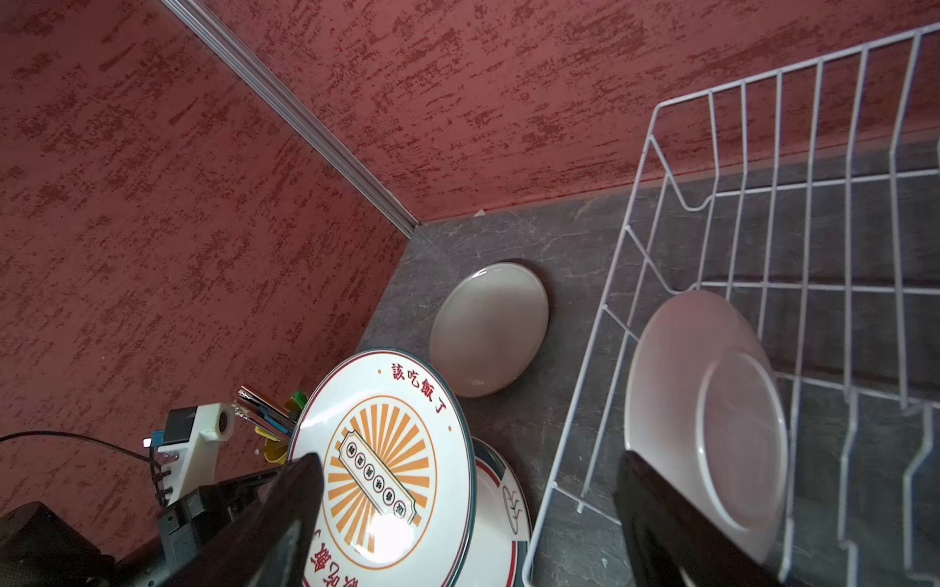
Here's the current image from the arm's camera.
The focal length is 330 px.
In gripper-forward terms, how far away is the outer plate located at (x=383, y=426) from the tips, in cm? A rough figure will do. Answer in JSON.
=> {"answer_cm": 15}
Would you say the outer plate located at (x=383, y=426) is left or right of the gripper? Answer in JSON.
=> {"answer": "left"}
